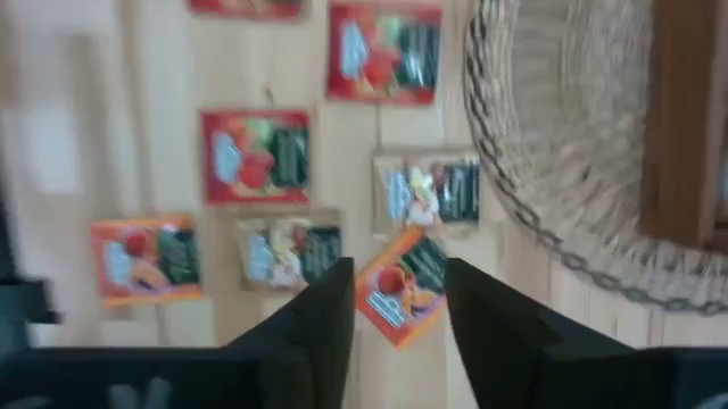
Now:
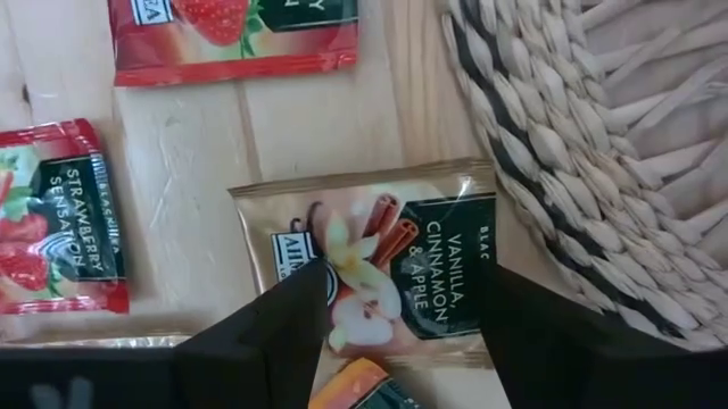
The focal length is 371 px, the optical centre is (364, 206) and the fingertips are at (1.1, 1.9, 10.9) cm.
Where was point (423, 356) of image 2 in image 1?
[443, 232]
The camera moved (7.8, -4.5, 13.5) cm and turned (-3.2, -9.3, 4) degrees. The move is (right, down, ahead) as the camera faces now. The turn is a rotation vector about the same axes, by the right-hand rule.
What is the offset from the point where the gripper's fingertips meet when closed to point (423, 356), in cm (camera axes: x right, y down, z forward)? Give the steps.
In image 1: (443, 232)
Lens distortion: small
With the camera's turn undone = (443, 232) rotated by (3.2, 9.3, -4) degrees = (510, 204)
Disparity in y = 204 - 356 = -152 px
Pixels from centre = 204 - 206 = -2 px
Depth = (focal length * move down - pixels from centre * move ahead) / disparity = (371 * (-4.5) - (-2) * 13.5) / (-152) = (-1669.5 - (-27)) / (-152) = -1642.5 / (-152) = 10.8 cm
Right of the camera = (x - centre x) * depth / focal length = (423 - 364) * 10.8 / 371 = 1.7 cm
Down from the camera = (y - centre y) * depth / focal length = (356 - 206) * 10.8 / 371 = 4.4 cm
Offset = (right, down, depth) - fingertips = (1.7, 4.4, 10.8) - (1.1, 1.9, 10.9) = (0.6, 2.5, -0.1) cm
Between the fingers? no
